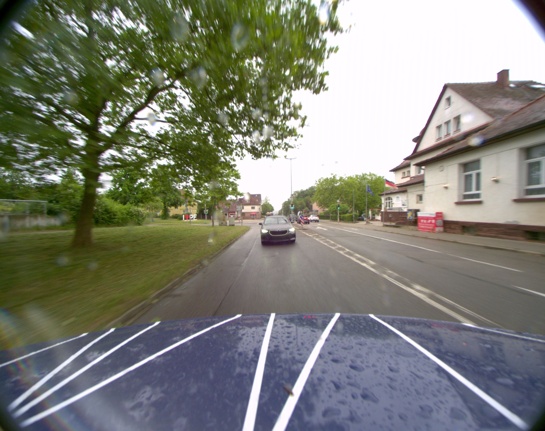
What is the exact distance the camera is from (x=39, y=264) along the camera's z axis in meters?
5.65

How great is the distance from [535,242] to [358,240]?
7.49m

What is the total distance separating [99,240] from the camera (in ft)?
31.7

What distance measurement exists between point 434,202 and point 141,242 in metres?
19.3

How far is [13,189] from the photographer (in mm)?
28251

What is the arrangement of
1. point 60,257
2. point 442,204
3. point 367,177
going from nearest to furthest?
point 60,257
point 442,204
point 367,177

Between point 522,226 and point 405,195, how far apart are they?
18.0m

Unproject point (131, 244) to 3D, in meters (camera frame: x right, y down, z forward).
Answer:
(-6.73, 1.25, 9.04)

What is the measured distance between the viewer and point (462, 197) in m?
12.2

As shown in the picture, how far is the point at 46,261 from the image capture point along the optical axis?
5.89 meters

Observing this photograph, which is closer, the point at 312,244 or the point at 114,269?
the point at 114,269

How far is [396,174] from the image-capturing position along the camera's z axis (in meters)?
30.7

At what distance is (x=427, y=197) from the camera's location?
579 inches

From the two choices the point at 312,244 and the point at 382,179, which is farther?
the point at 382,179

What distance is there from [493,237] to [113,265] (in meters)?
17.3

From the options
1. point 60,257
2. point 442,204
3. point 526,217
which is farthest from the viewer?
point 442,204

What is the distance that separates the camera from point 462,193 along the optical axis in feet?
39.9

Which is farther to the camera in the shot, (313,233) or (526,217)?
(313,233)

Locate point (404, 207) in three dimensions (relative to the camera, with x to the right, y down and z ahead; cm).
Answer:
(1778, -134, 2610)

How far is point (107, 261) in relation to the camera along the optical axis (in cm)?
632

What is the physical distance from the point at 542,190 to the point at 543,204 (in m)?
0.89

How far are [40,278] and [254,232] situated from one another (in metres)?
15.3

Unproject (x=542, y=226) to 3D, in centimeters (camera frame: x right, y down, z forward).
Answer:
(1176, 40, 836)
